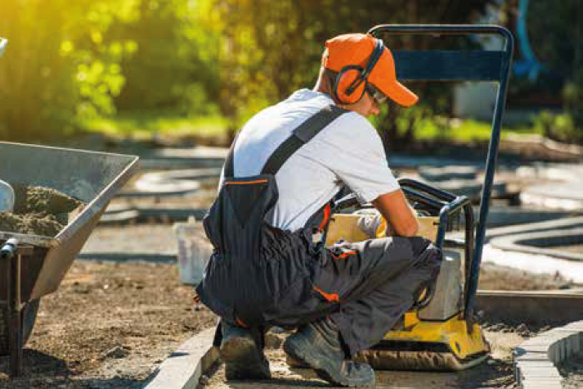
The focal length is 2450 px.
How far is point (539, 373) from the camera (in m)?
10.906
